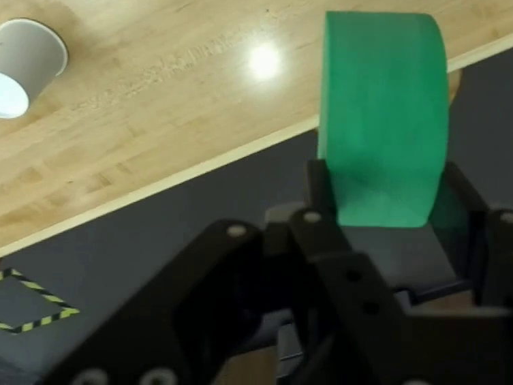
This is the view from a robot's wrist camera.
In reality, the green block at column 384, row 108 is 0.04 m wide.
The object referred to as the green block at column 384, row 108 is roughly 0.07 m long.
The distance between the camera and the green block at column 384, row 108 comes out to 0.15 m.
